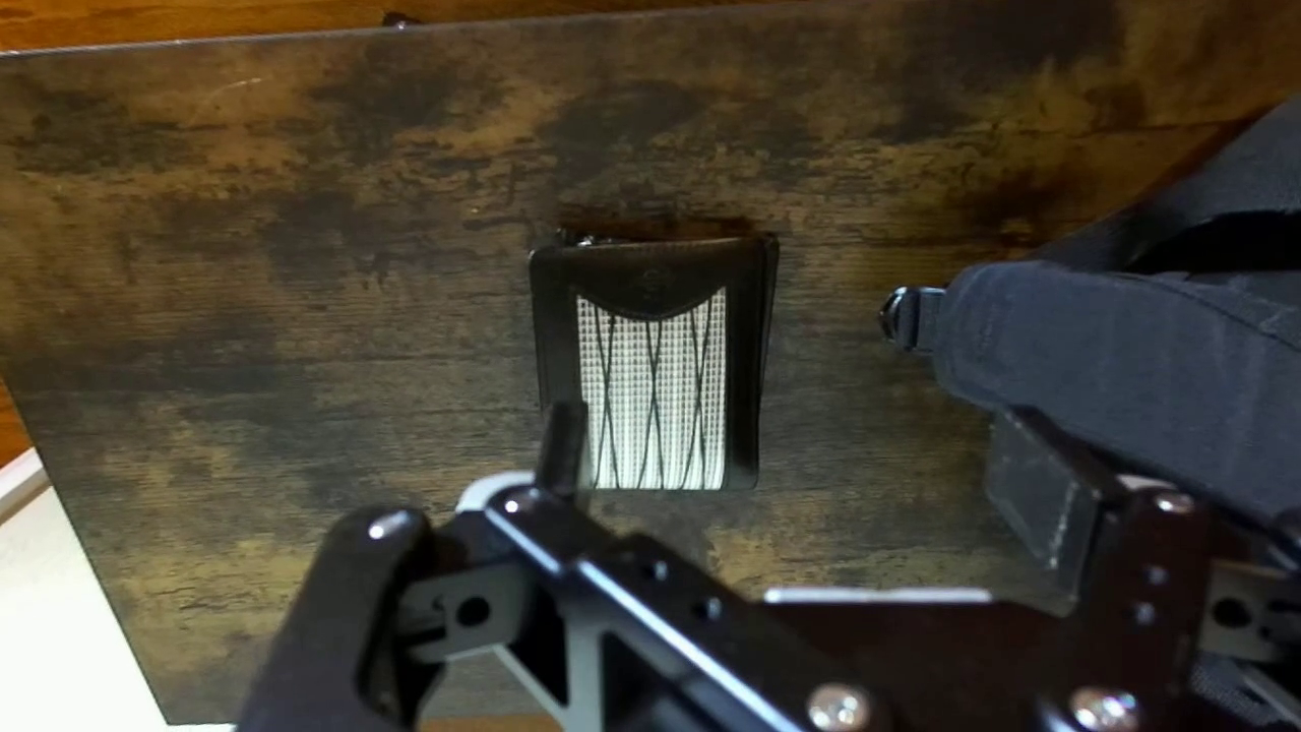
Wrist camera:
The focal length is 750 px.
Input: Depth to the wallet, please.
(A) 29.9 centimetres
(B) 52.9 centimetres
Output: A
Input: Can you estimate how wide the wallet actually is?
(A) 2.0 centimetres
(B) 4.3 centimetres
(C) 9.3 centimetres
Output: C
